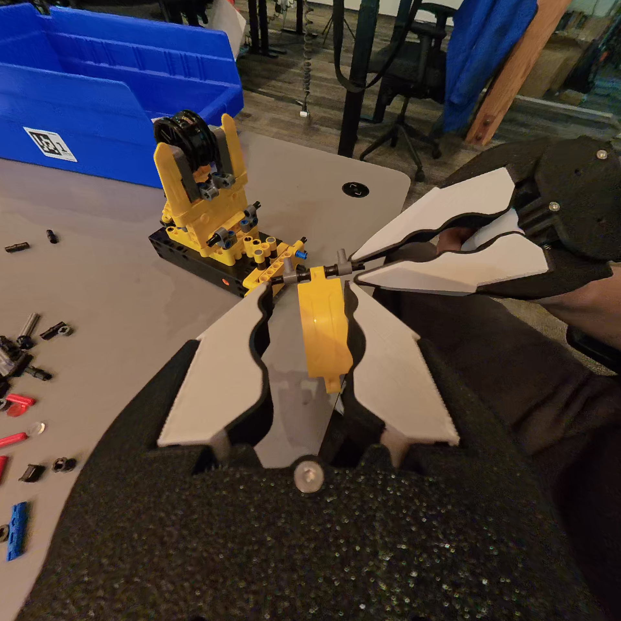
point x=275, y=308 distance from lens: 22.4 centimeters
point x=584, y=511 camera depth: 18.4 centimeters
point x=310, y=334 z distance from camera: 13.7 centimeters
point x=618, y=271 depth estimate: 20.5 centimeters
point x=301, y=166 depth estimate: 35.8 centimeters
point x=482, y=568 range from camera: 4.1 centimeters
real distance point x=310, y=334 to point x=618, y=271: 25.5 centimeters
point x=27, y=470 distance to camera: 14.4 centimeters
